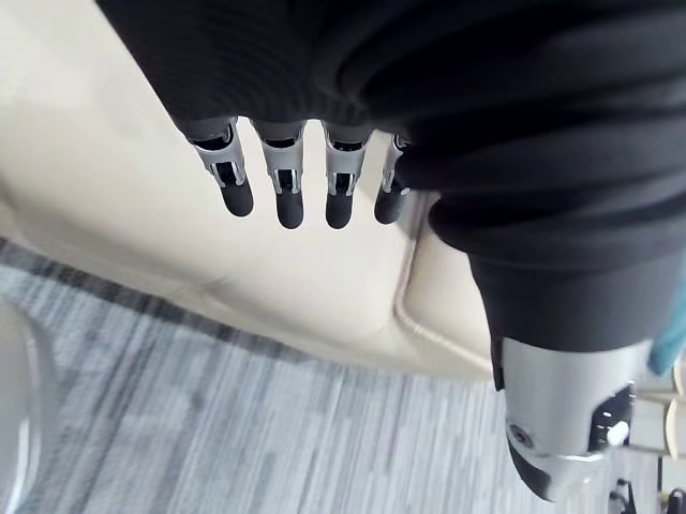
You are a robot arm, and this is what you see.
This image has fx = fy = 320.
Depth to the point at (625, 424), please.
Answer:
About 0.065 m.
how far is the point at (128, 59) from the point at (625, 424) in real life
Answer:
About 0.274 m.
Where along the depth axis is the point at (411, 146), counting from the camera?
Answer:
About 0.064 m.
Depth of the point at (341, 145) from the viewer?
Answer:
About 0.124 m.
How far would I have to move to get from the point at (623, 97) to the point at (341, 145) in a straight line?
Answer:
About 0.094 m.
